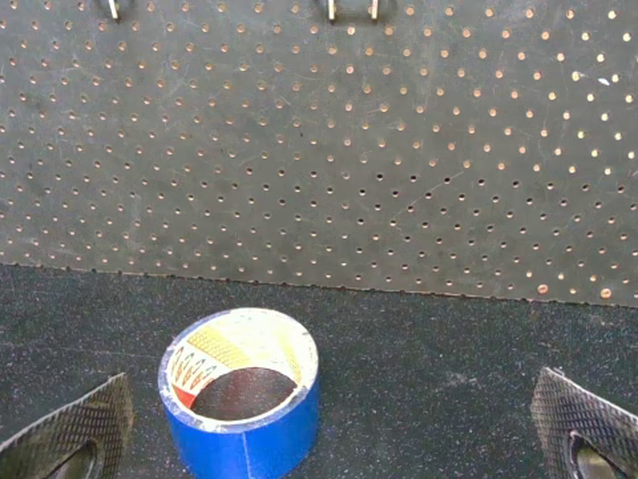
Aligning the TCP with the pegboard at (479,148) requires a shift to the right.
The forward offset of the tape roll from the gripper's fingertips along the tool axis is 150 millimetres.
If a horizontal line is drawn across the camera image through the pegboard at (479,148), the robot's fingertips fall below it.
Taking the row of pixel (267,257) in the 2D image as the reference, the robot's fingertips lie below it.
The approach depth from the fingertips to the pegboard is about 242 millimetres.
